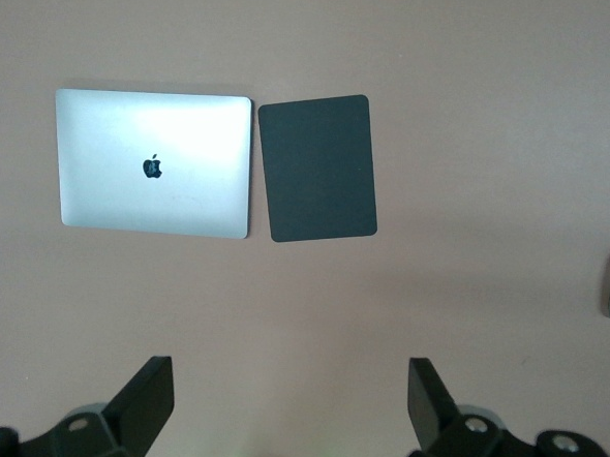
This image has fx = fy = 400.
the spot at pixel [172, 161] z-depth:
61.6 centimetres
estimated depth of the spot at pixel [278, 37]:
57.7 centimetres
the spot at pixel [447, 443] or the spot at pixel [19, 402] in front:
The spot at pixel [447, 443]
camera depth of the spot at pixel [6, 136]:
64.2 centimetres
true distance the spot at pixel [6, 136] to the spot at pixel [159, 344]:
41.2 centimetres
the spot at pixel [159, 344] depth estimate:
67.7 centimetres
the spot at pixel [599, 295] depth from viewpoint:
59.4 centimetres
